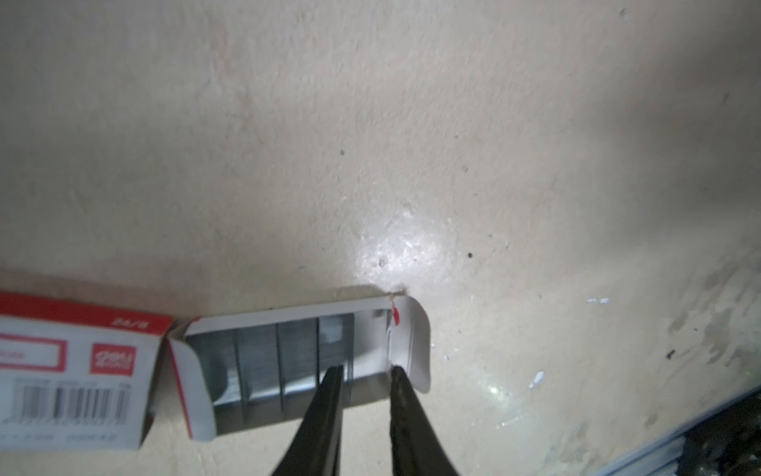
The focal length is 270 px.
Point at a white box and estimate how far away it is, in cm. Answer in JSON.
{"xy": [77, 352], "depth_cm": 7.0}
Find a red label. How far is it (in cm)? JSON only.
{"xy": [112, 359], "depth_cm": 7.3}
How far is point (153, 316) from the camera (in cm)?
8.1
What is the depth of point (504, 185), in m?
0.103
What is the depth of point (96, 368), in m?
0.073
